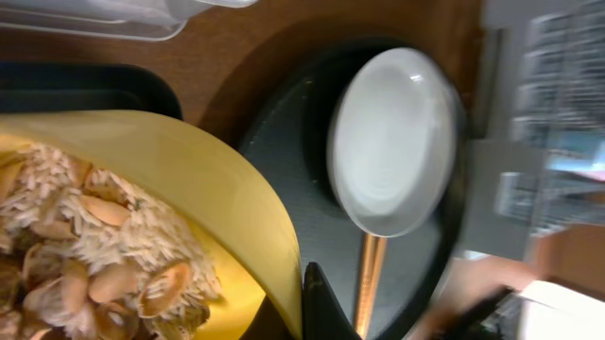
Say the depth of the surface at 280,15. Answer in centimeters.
23.8cm or so.
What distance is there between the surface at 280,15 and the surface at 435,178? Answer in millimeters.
It comes to 248mm.
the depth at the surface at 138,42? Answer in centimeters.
Its depth is about 18.4cm.
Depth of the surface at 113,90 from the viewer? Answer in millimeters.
Maybe 175mm.
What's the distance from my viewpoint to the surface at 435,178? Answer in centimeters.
Looks like 35.9cm.
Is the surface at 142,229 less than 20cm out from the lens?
Yes
